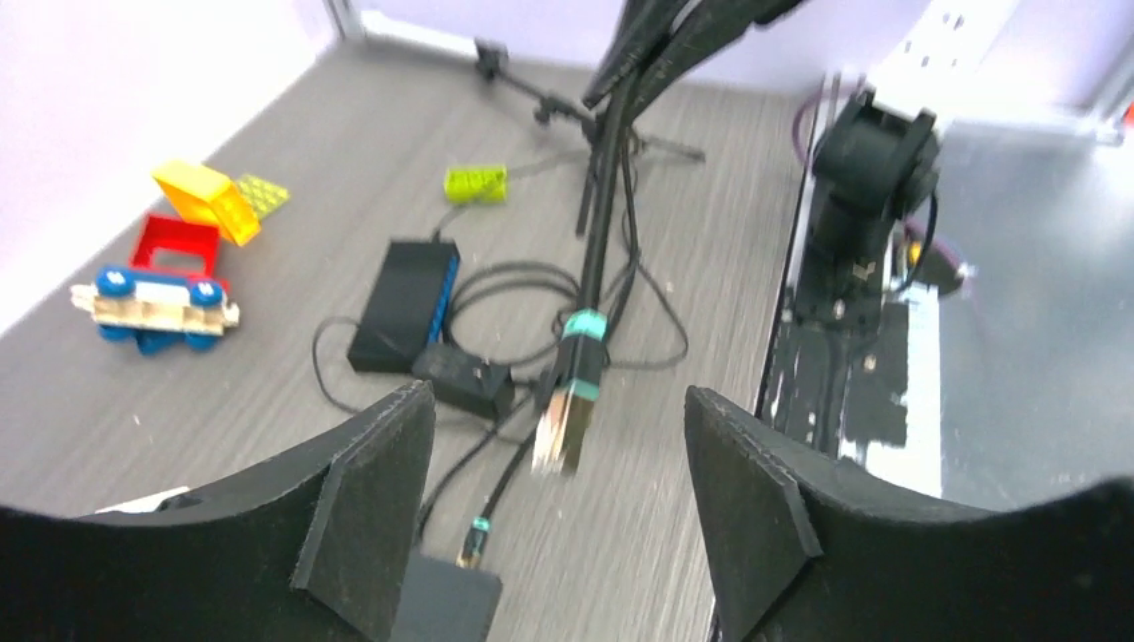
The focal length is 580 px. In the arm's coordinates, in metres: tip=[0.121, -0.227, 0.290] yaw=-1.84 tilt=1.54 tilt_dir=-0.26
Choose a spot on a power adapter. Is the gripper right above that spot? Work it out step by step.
Power adapter: at (474, 387)
Spot straight below the gripper: (557, 393)
Gap right in the picture ~ -0.086 m
Gap up in the picture ~ 0.153 m
Picture right, in the arm's axes = (cos(yaw), sin(yaw)) = (cos(-1.84), sin(-1.84)) = (-0.266, -0.964)
Picture up, in the arm's axes = (-sin(yaw), cos(yaw)) = (0.964, -0.266)
Move = gap right * picture right + gap up * picture up = -0.086 * (-0.266, -0.964) + 0.153 * (0.964, -0.266) = (0.170, 0.042) m
Target = tip + move = (0.121, -0.227) + (0.170, 0.042) = (0.291, -0.185) m
Length of the move = sqrt(0.170**2 + 0.042**2) = 0.175 m
Lined up (within 0.02 m)? 0.175 >= 0.02, so no
